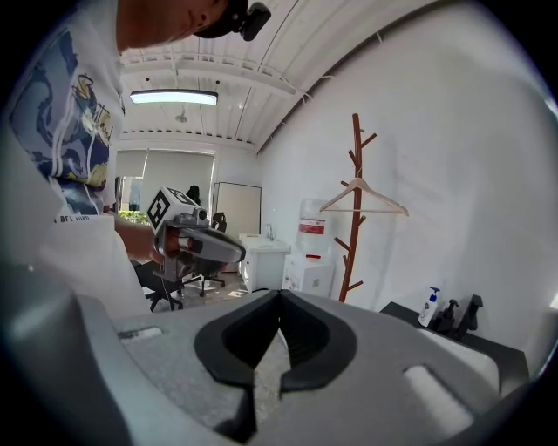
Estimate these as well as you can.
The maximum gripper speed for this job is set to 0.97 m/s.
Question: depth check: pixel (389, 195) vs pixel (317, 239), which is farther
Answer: pixel (317, 239)

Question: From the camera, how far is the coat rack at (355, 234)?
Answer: 56 cm

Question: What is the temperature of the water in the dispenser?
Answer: The temperature of the water cannot be determined from a photo.

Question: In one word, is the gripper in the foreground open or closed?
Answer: Open

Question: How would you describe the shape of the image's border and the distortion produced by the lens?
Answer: Dark, rounded corners with fisheye distortion

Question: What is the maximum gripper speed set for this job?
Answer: 0.97 m/s

